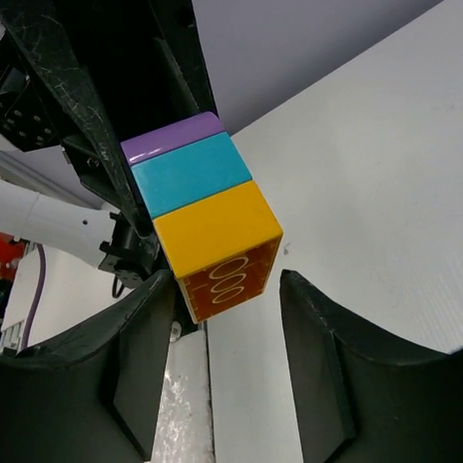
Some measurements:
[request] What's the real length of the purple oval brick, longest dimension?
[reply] close to 1.3 inches
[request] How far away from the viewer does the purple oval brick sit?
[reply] Maybe 4.8 inches.
